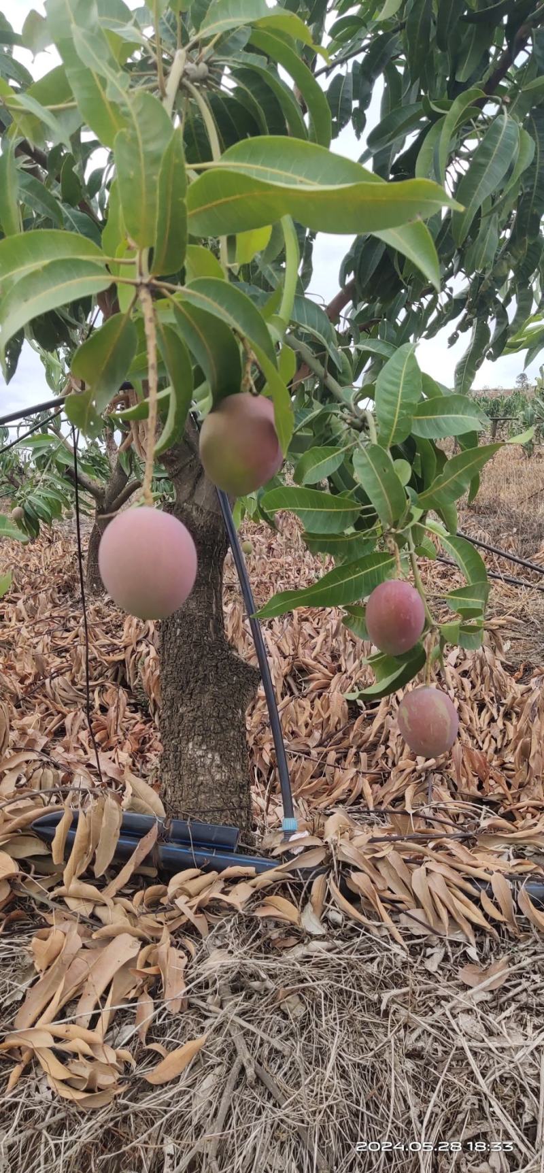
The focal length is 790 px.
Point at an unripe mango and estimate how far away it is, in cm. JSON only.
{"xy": [148, 562], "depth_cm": 66.7}
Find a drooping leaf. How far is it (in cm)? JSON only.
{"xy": [145, 169], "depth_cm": 61.2}
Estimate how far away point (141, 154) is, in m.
0.611
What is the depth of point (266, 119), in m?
0.969
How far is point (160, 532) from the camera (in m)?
0.670
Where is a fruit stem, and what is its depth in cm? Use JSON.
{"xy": [152, 387], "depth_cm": 57.8}
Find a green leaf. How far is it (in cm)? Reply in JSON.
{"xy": [300, 190], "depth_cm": 59.0}
